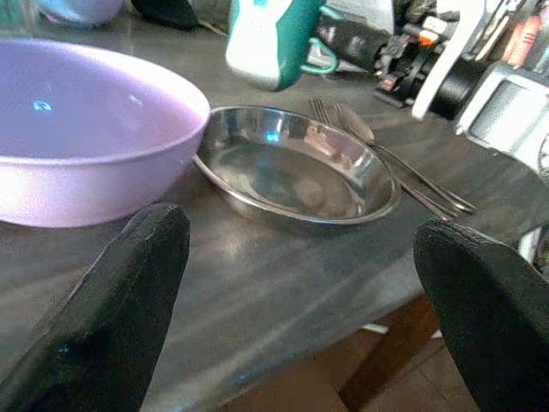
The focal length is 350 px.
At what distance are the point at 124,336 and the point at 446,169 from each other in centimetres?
38.7

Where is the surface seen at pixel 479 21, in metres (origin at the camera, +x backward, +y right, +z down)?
(-0.235, 0.135, -0.124)

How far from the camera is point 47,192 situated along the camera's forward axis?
124 mm

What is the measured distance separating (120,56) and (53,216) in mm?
129

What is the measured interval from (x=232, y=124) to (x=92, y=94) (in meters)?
0.099

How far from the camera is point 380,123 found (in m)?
0.449

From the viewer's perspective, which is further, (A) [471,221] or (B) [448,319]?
(A) [471,221]

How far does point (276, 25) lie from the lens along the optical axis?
260 mm

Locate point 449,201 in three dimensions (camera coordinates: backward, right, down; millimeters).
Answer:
(-316, 154, -4)

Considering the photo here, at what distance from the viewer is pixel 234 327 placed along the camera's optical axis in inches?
6.32

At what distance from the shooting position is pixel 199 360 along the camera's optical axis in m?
0.144

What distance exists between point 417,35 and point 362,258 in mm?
162

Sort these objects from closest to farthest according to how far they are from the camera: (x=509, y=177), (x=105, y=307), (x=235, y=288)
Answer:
1. (x=105, y=307)
2. (x=235, y=288)
3. (x=509, y=177)

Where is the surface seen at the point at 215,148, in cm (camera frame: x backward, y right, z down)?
(-25.3, -4.5, -4.1)

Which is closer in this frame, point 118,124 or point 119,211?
point 119,211

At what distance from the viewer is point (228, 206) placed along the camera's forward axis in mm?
225

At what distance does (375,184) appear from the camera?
273 mm

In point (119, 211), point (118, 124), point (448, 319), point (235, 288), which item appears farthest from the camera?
point (118, 124)

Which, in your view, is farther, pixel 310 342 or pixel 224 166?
pixel 224 166

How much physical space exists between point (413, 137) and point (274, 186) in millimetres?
261

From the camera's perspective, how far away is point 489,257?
0.244ft

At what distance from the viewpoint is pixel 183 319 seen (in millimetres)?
156

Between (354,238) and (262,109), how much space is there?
0.131 metres
